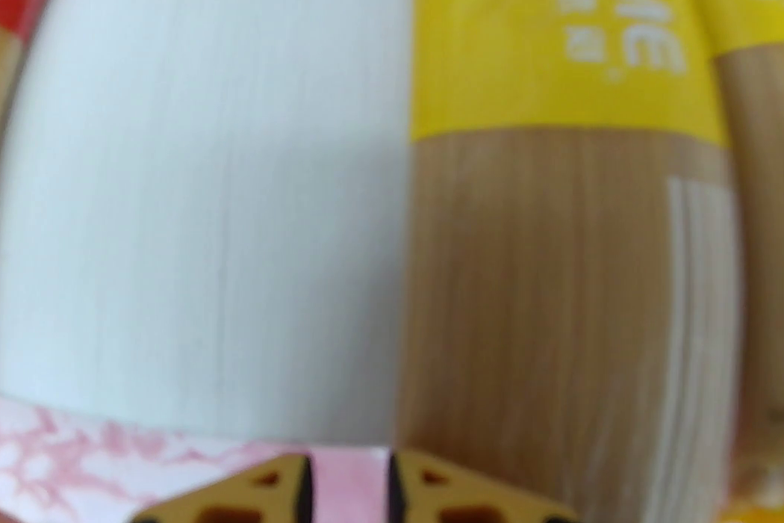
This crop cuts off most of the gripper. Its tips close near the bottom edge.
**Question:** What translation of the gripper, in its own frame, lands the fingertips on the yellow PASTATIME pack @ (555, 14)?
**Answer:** 4.5 cm to the right, 8.4 cm up, 5.5 cm forward.

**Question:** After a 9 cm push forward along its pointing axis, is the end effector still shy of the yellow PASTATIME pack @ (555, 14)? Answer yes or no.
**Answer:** No.

